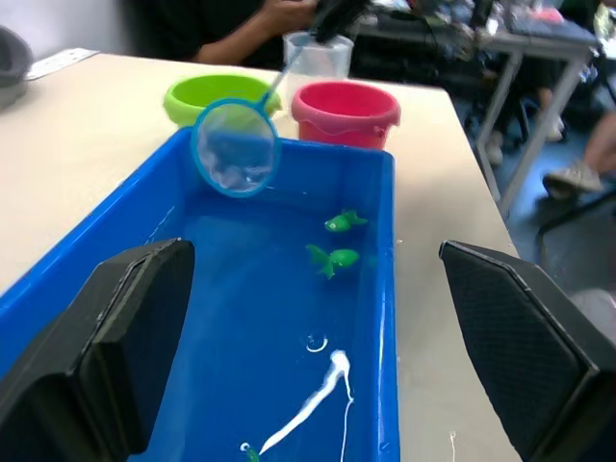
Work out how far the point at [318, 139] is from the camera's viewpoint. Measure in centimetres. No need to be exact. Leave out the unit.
35
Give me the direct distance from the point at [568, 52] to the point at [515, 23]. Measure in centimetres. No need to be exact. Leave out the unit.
18
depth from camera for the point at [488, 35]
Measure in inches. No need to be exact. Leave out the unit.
42
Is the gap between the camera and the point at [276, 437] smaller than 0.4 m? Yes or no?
Yes
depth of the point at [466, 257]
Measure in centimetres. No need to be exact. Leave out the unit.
8
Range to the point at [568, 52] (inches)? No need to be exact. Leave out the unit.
42
